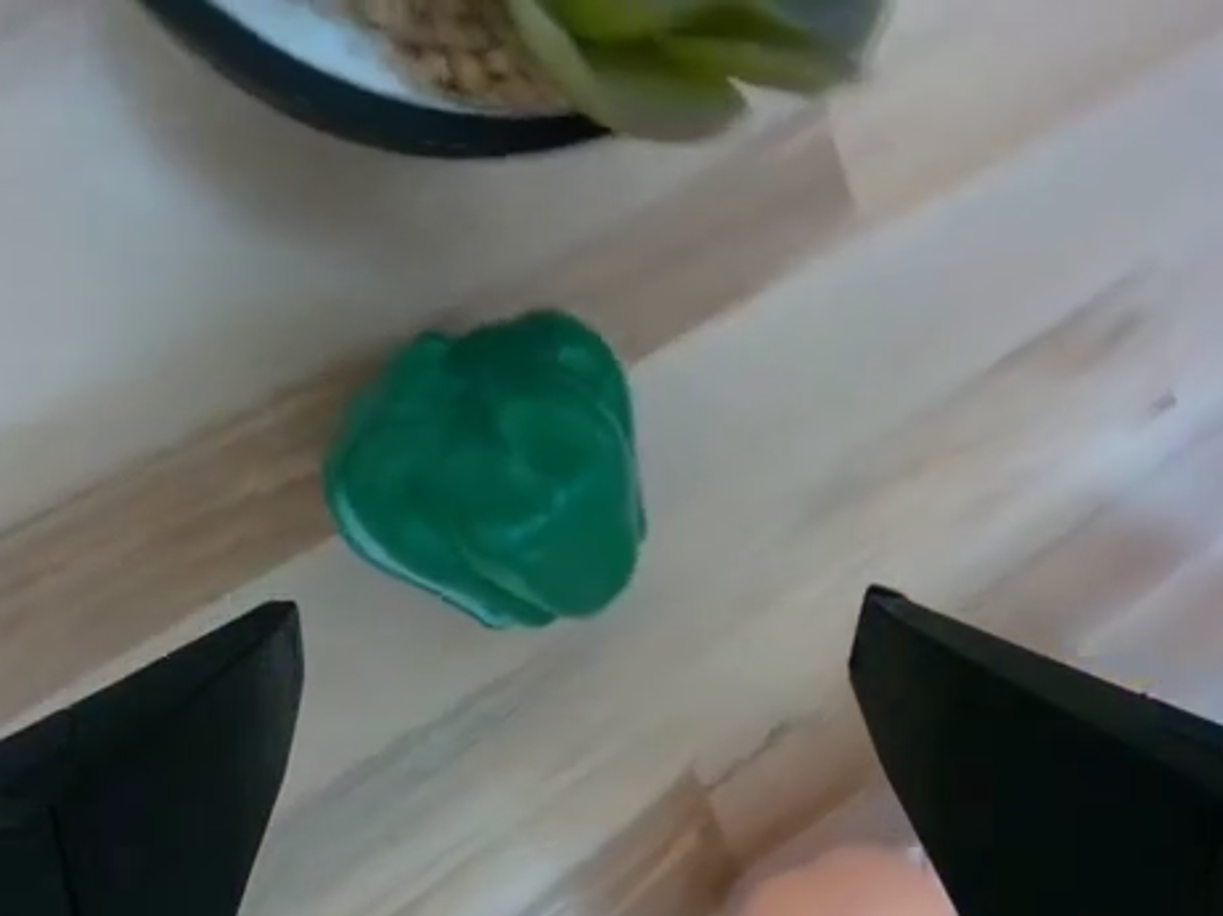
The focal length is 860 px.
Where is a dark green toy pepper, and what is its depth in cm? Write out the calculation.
Pixel: (480, 467)
Endpoints: (332, 506), (634, 451)
Size in the image = sqrt((634 - 332)^2 + (506 - 451)^2) = 307 px
Actual size ≈ 4.7 cm
Depth = focal length * actual size / size in the image = 860 * 4.7 / 307 = 13.2 cm
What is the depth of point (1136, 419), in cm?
22.1
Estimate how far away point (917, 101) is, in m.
0.18
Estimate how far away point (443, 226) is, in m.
0.15
